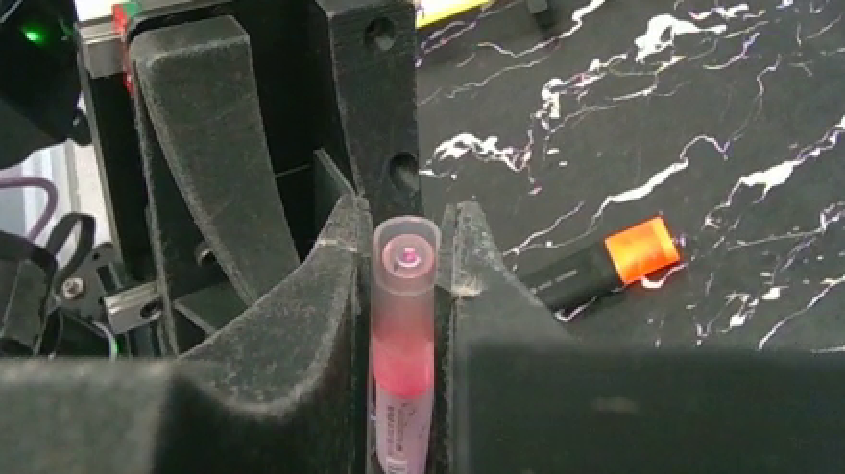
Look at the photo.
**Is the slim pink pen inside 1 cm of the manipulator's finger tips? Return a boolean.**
false

